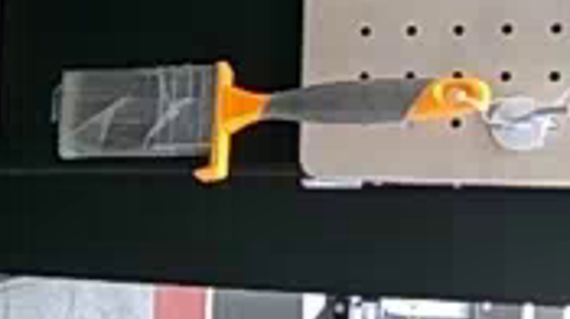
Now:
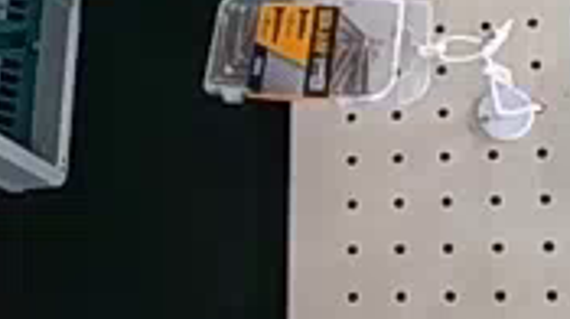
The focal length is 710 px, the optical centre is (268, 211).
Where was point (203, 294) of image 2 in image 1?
[221, 37]
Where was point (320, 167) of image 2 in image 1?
out of view
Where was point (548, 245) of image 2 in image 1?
out of view
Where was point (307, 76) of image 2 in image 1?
out of view
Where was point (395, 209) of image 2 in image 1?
out of view
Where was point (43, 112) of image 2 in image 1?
out of view
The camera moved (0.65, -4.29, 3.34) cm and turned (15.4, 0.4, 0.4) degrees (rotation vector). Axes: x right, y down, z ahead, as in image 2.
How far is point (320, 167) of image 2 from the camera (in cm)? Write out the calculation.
Match in image 1: out of view, so can't triangulate
Estimated depth ≈ 45.1 cm
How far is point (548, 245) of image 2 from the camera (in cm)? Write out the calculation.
Match in image 1: out of view, so can't triangulate
Estimated depth ≈ 41.4 cm
